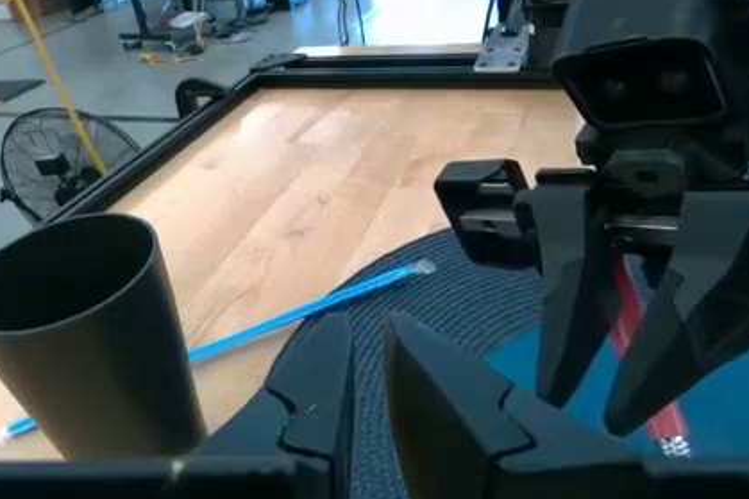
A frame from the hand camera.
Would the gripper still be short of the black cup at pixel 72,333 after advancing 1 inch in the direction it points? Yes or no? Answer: Yes
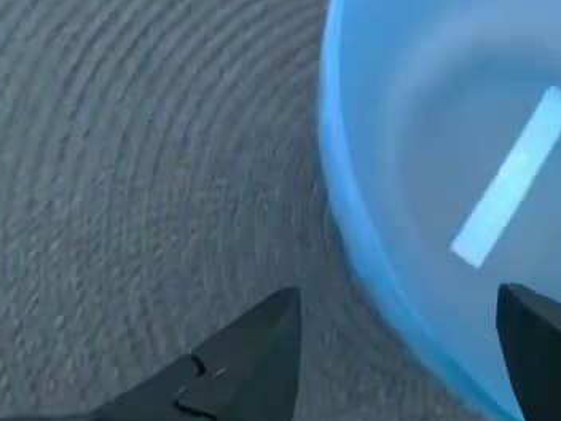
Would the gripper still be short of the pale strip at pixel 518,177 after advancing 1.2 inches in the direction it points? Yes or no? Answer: Yes
